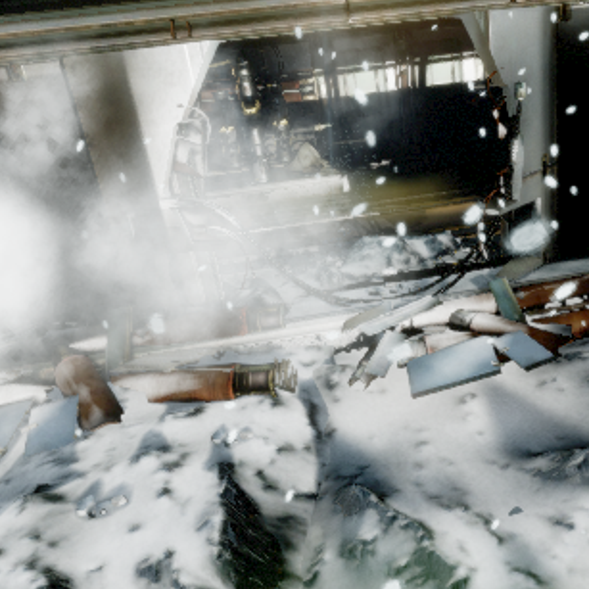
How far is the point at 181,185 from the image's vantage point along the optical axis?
6607 mm

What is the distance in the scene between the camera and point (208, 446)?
4867 mm

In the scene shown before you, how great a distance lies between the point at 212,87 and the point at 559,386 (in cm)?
1152

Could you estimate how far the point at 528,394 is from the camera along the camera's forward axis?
16.4ft

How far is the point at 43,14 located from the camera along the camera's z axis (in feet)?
21.5

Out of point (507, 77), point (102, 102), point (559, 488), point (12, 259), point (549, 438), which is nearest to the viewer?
point (559, 488)

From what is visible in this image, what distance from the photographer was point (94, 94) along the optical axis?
597 centimetres

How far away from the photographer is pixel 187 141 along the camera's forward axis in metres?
5.94

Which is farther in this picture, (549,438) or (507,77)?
(507,77)

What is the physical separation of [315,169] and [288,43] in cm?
288

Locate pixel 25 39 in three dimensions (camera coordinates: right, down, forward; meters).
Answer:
(-2.52, -2.48, 6.45)

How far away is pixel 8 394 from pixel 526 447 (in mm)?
4589

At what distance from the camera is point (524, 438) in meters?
4.52

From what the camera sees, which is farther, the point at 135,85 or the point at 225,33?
the point at 225,33

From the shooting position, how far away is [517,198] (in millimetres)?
6055

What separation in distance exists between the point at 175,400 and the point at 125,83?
286 centimetres

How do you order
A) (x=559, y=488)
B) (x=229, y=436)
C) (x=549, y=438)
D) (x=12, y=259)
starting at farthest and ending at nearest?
(x=12, y=259) → (x=229, y=436) → (x=549, y=438) → (x=559, y=488)

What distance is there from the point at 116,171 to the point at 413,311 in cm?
316

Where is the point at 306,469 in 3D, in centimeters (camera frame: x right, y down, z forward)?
(12, 134, 480)

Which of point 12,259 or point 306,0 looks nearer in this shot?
point 306,0

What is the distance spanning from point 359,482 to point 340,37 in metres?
11.7

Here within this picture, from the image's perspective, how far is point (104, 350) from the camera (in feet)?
21.4

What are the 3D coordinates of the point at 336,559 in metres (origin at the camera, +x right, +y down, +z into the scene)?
(0.29, 1.68, 3.92)
